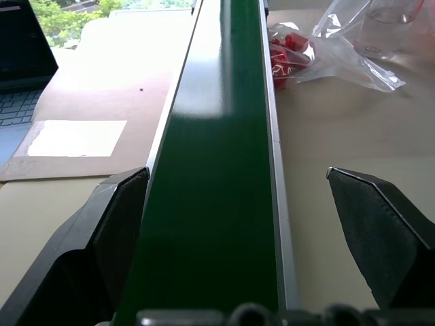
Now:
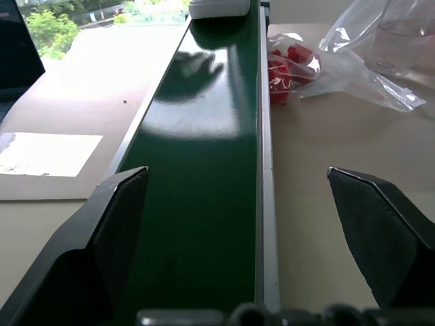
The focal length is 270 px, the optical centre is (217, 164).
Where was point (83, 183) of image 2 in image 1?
[117, 161]
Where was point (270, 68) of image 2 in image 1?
[271, 57]
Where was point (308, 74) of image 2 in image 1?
[304, 61]
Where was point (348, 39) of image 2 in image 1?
[339, 25]
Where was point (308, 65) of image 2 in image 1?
[304, 53]
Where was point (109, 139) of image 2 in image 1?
[133, 123]
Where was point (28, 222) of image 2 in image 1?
[78, 194]
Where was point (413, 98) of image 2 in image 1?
[395, 79]
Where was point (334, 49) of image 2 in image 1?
[327, 35]
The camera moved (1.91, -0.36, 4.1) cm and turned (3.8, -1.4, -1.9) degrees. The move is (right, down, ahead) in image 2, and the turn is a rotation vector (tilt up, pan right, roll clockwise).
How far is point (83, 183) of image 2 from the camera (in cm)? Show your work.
In image 1: (117, 161)
Lens distortion: small
Without the rotation = (117, 161) rotated by (-3.8, 1.4, 1.9) degrees = (124, 176)
Parallax in x = 124 − 83 = 41 px
Pixels from centre = 124 − 217 = -93 px
Depth = (focal length × move right − pixels from centre × move ahead) / parallax = (270 × 1.91 − (-93) × 4.1) / 41 = (515.7 − (-381.3)) / 41 = 897 / 41 = 21.9 cm
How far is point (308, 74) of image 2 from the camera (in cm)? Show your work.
In image 1: (304, 61)
Lens distortion: small
Without the rotation = (304, 61) rotated by (-3.8, 1.4, 1.9) degrees = (312, 83)
Parallax in y = 83 − 74 = 9 px, too small to triangulate
Depth ≈ 27.5 cm
